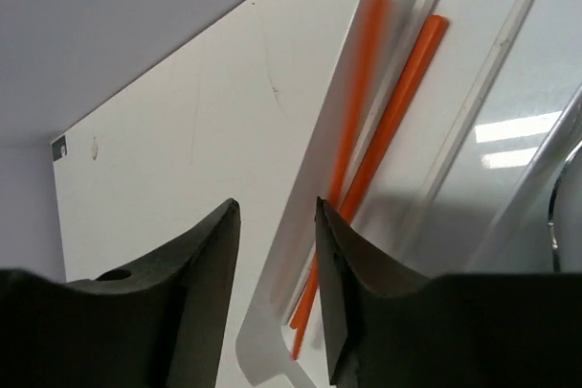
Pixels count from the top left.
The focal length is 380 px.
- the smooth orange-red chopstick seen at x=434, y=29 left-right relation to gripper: right
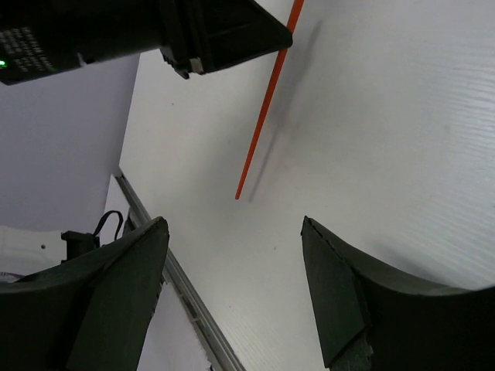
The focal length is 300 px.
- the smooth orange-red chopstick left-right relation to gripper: right
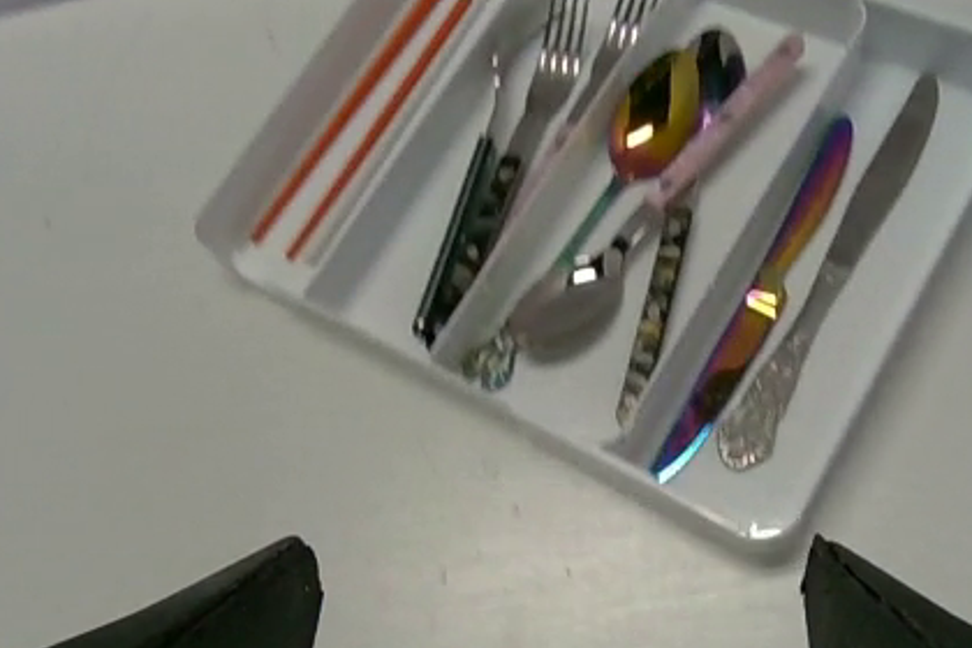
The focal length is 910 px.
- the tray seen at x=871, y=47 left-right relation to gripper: right
